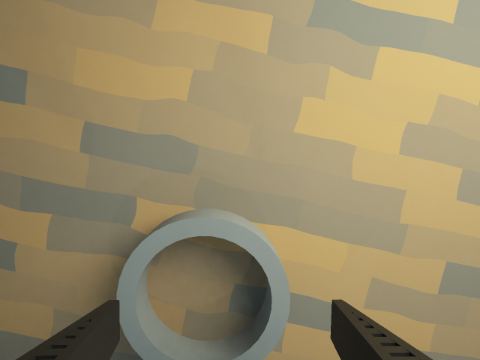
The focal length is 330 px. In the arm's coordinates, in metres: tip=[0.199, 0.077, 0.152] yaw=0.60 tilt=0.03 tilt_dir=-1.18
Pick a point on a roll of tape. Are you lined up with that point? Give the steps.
Roll of tape: pixel (178, 346)
Going straight down, the gripper lands at: (228, 261)
Gap right in the picture ≈ -0.029 m
Gap up in the picture ≈ -0.048 m
Picture right, in the arm's axes = (cos(yaw), sin(yaw)) = (cos(0.60), sin(0.60)) = (0.825, 0.565)
Picture up, in the arm's axes = (-sin(yaw), cos(yaw)) = (-0.565, 0.825)
Move = gap right × picture right + gap up × picture up = -0.029 × (0.825, 0.565) + (-0.048) × (-0.565, 0.825) = (0.003, -0.056) m
Goal = tip + move = (0.199, 0.077) + (0.003, -0.056) = (0.202, 0.021) m
Length of the move = √(0.003² + (-0.056)²) = 0.056 m
Lined up (within 0.02 m)? 0.056 ≥ 0.02, so no
